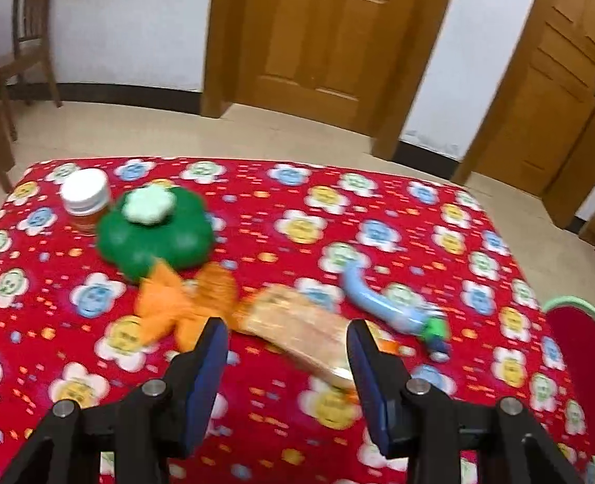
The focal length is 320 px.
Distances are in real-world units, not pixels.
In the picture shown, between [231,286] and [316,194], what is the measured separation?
0.497 feet

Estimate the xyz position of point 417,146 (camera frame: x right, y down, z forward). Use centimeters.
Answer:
(58.8, -46.7, 144.4)

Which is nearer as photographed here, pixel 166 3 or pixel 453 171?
pixel 166 3

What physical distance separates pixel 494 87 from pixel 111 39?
187.6 cm

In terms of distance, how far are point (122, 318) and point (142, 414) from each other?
15.1 centimetres

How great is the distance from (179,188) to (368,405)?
226 millimetres

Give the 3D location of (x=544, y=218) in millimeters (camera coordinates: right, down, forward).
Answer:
(1561, -152, 1589)

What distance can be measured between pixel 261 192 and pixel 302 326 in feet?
0.488

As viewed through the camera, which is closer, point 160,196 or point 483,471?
point 483,471

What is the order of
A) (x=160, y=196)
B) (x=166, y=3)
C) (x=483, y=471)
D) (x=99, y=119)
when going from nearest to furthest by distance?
(x=483, y=471) < (x=160, y=196) < (x=166, y=3) < (x=99, y=119)

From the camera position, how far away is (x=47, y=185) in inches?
10.02

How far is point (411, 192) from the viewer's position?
0.353 m

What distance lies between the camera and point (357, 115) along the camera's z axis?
5.171 ft

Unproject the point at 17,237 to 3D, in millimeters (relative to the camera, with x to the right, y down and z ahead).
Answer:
(-250, -5, 206)

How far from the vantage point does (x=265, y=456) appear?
5.90 inches

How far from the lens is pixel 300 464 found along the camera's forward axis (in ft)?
0.490

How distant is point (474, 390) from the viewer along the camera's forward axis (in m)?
0.197

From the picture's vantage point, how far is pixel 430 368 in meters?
0.206

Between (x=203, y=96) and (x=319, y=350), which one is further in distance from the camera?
(x=203, y=96)

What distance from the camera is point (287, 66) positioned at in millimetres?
1457

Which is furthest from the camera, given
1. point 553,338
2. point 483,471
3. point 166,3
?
point 166,3

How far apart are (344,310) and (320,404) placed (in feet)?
0.238

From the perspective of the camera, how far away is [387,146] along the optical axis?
147.8 cm
